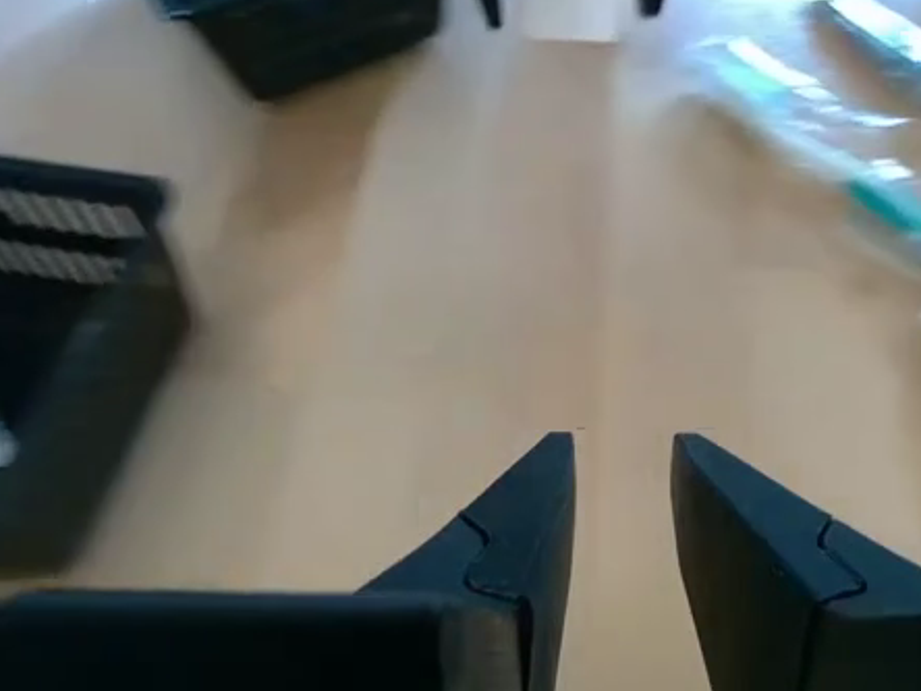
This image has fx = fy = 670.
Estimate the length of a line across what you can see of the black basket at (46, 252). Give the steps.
Physical span ≈ 11.0 cm
Edges: (39, 164), (39, 573)
Apparent span = 573 − 164 = 409 px
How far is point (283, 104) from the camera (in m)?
0.270
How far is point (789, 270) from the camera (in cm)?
23.2
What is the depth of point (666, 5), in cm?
30.1
